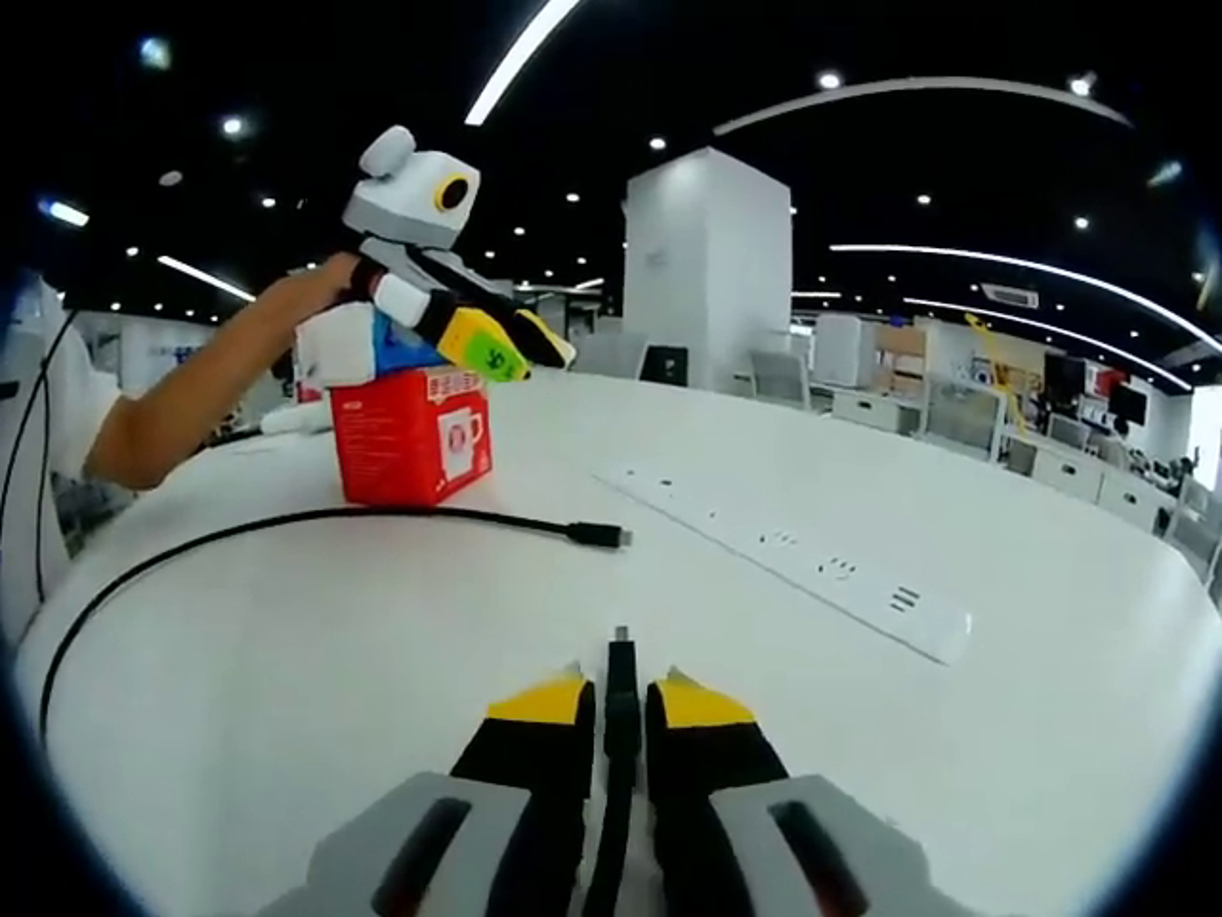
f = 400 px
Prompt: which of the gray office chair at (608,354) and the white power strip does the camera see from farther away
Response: The gray office chair.

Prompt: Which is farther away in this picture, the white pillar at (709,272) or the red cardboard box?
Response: The white pillar.

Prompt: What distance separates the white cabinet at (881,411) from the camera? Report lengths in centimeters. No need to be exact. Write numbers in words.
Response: One hundred sixty-six centimetres.

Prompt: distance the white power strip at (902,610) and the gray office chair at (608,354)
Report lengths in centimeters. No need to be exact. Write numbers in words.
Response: One hundred sixty-five centimetres.

